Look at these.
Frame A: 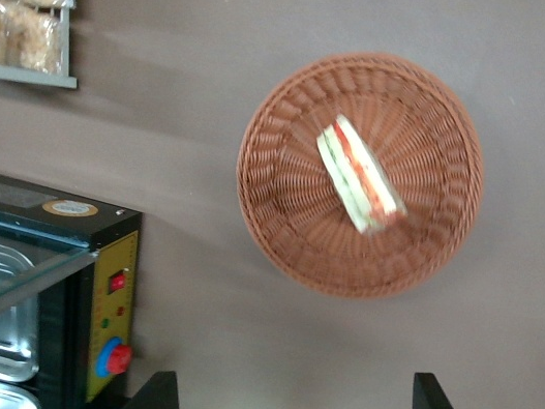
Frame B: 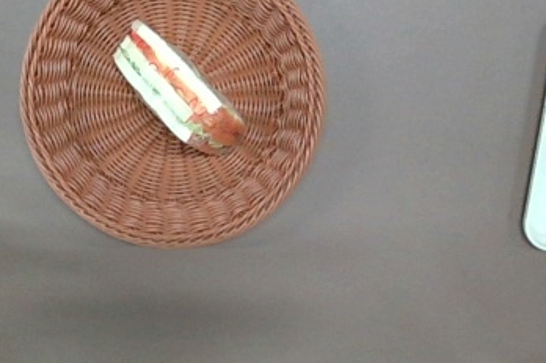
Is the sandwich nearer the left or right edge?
Left
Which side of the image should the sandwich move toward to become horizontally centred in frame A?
Left
